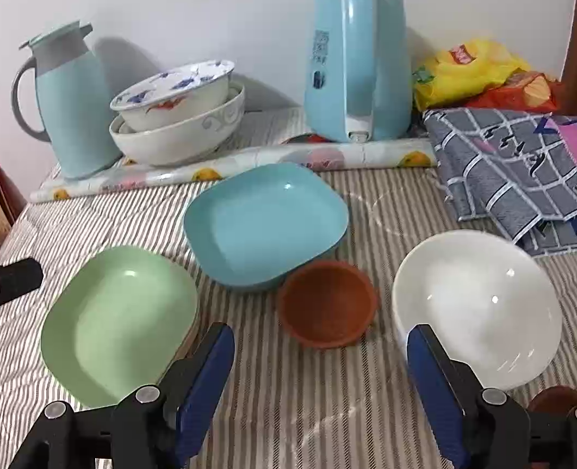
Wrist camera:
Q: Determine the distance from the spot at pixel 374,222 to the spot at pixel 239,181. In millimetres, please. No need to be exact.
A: 147
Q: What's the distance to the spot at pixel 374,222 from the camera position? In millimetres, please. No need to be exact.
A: 322
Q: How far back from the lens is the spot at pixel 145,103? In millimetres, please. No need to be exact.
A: 340
